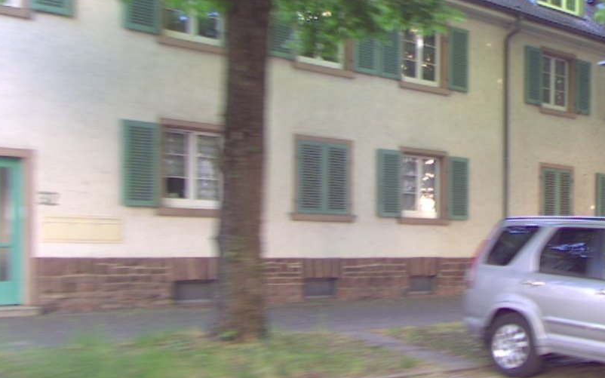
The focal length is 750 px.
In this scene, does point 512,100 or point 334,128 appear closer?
point 334,128

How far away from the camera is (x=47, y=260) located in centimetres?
1246

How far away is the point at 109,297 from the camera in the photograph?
12857 millimetres

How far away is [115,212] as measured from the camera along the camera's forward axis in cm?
1303

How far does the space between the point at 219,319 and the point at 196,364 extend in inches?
59.8

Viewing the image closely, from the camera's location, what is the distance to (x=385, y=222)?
15516mm

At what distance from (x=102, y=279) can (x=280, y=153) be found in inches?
149

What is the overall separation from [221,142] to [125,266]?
4.96 m

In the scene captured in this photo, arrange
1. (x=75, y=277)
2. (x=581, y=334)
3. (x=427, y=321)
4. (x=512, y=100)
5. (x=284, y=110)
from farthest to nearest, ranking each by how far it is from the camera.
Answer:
(x=512, y=100)
(x=284, y=110)
(x=75, y=277)
(x=427, y=321)
(x=581, y=334)

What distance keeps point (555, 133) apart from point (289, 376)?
1302 cm

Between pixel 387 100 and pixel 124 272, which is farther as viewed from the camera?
pixel 387 100

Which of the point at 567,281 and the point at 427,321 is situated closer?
the point at 567,281

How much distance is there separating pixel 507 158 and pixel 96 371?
1255 centimetres

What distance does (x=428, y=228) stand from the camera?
1605 centimetres

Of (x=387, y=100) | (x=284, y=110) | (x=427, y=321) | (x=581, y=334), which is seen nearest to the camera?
(x=581, y=334)

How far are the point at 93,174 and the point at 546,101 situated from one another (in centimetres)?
1091

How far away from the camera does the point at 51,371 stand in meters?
7.09

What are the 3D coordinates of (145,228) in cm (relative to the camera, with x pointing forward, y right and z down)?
(1326, -252, 66)

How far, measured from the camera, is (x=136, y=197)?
13.1m

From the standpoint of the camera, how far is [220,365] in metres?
7.25

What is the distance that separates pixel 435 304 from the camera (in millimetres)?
13600

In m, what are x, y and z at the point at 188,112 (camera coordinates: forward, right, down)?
(13.70, -1.87, -1.24)

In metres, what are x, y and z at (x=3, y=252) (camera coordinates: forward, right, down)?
(12.39, -4.38, 0.96)
